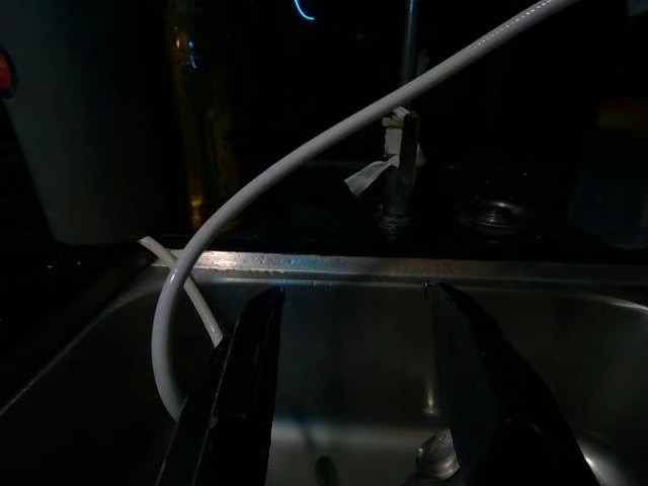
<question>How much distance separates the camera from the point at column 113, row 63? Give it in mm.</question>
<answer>340</answer>
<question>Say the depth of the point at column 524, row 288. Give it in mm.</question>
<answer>368</answer>
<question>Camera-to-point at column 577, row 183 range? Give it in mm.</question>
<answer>412</answer>
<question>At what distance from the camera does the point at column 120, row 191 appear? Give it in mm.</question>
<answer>378</answer>
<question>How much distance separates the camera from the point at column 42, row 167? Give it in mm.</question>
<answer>360</answer>
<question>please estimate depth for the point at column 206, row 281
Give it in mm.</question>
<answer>390</answer>
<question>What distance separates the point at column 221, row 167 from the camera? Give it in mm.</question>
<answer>400</answer>
